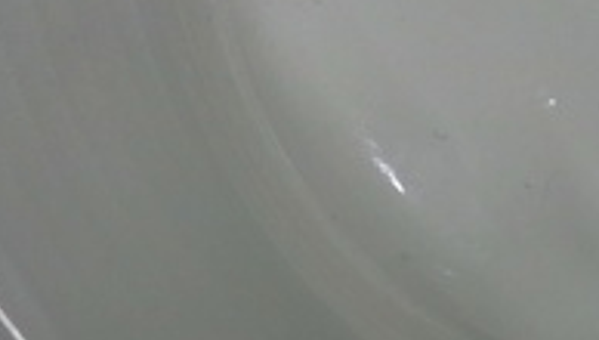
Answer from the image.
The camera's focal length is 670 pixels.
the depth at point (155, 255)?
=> 2.9 inches
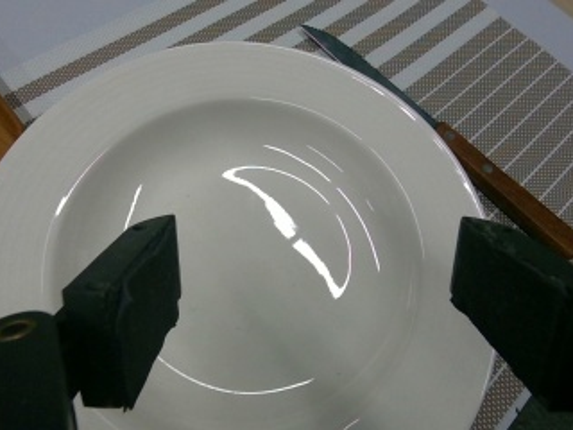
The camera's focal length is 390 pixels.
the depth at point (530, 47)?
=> 10.6 inches
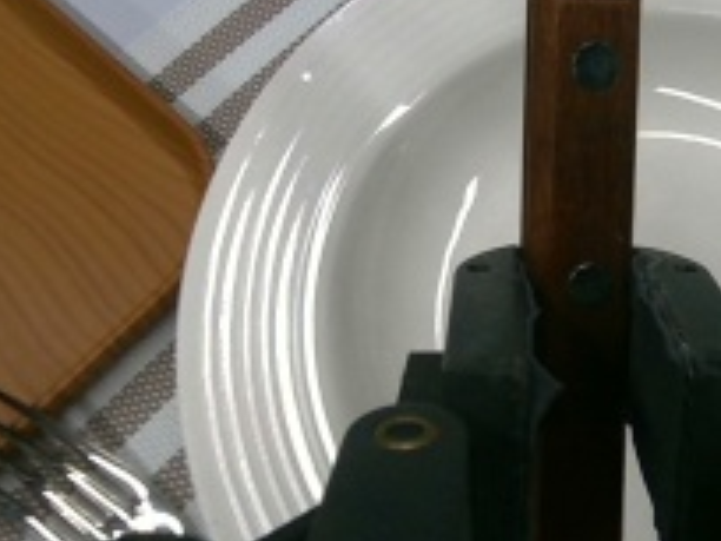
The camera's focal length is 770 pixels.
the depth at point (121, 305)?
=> 8.2 inches
